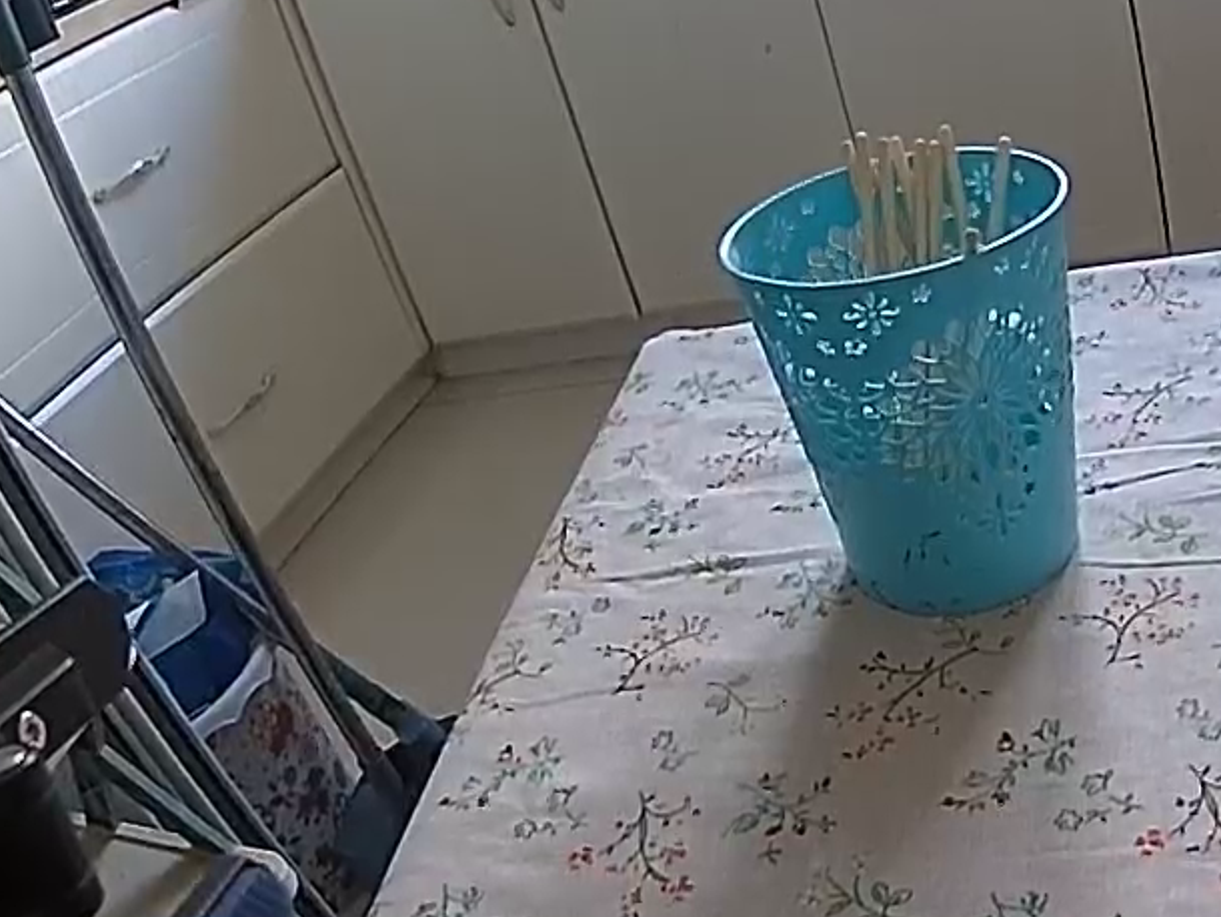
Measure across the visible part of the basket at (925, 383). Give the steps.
Actual size ≈ 10.8 cm
Edges: (788, 404), (1070, 372)
Apparent size = √((1070 - 788)² + (404 - 372)²) = 284 px
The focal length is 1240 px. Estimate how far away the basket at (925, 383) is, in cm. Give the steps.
Distance from the camera = focal length × actual size / apparent size = 1240 × 10.8 / 284 = 47.2 cm
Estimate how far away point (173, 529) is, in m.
1.359
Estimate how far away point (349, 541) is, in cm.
159.1
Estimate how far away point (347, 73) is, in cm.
159.5
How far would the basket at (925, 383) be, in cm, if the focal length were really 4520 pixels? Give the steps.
Distance from the camera = focal length × actual size / apparent size = 4520 × 10.8 / 284 = 171.9 cm
